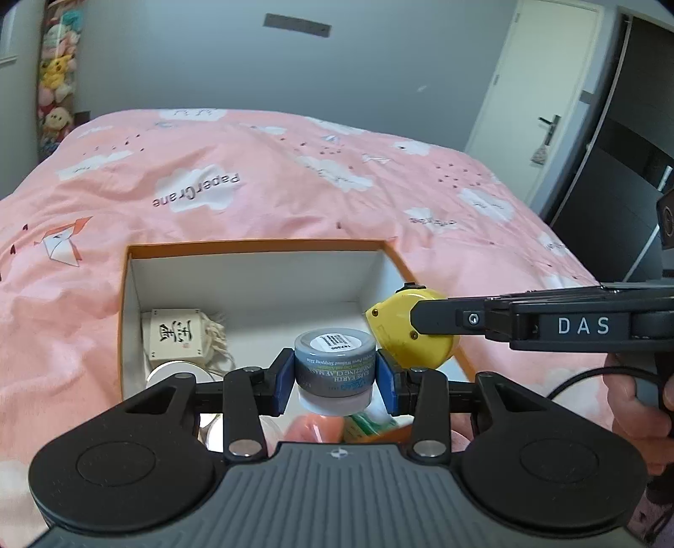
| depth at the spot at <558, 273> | 1.8 feet. |
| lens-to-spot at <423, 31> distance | 5.5 feet. |
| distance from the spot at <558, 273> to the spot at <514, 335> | 2.0 feet. |
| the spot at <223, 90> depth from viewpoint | 5.3 feet. |
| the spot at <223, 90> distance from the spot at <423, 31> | 4.8 feet. |
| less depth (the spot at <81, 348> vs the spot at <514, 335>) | The spot at <514, 335>. |
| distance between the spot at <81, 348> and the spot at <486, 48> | 9.7 feet. |
